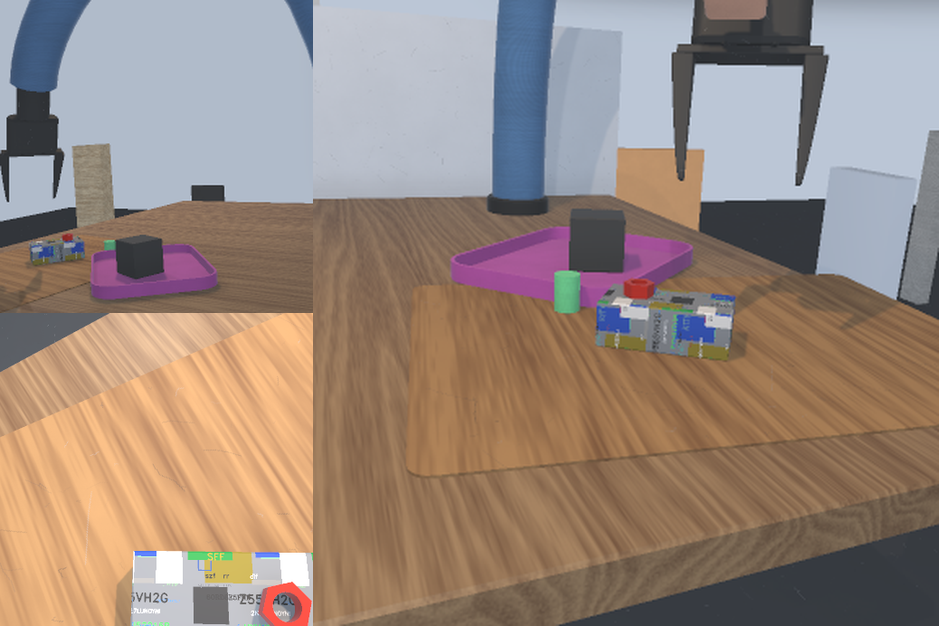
Relative to the camera, the box @ (224, 610) sits at a depth of 18 centimetres.
Given pixel (155, 413) and the nut @ (298, 604), the farther one from the lens is pixel (155, 413).
Comparing how far pixel (216, 372) and pixel (173, 523) are from the camera, the nearer is pixel (173, 523).
The camera is separated from pixel (257, 316) by 28 centimetres.
Of pixel (201, 320) and pixel (258, 545), the lower depth value goes to pixel (258, 545).
Seen from the camera, pixel (162, 490) lies at a depth of 24 centimetres.
